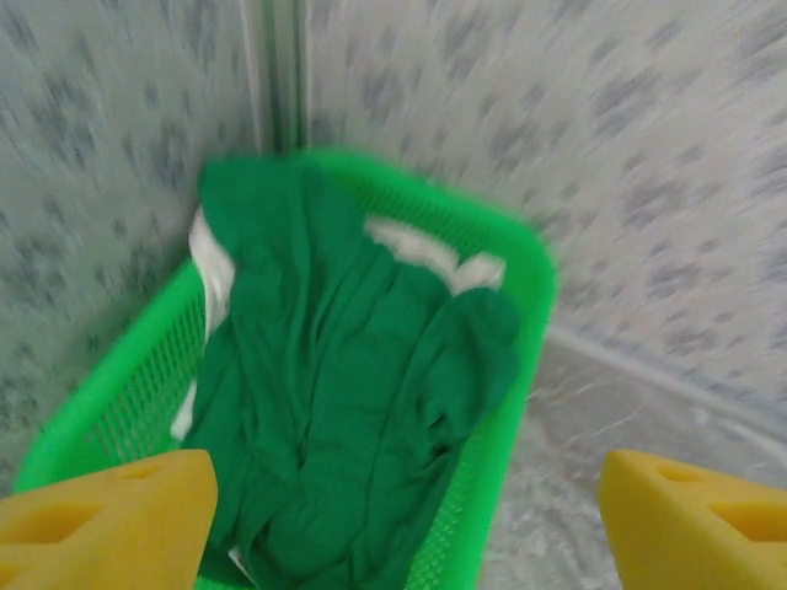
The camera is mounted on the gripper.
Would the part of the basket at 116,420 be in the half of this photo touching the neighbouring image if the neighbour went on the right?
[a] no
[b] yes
[a] no
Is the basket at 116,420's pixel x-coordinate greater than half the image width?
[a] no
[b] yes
[a] no
